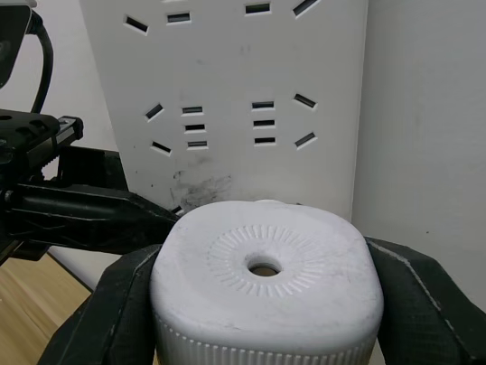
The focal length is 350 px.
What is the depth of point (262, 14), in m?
0.099
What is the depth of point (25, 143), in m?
0.140
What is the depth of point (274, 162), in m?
0.122
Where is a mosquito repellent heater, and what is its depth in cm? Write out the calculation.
Pixel: (262, 298)
Edge pixels: (156, 327), (383, 299)
Size in the image = √((383 − 156)² + (327 − 299)²) = 229 px
Real size ≈ 5.1 cm
Distance = focal length × real size ÷ size in the image = 350 × 5.1 ÷ 229 = 7.8 cm
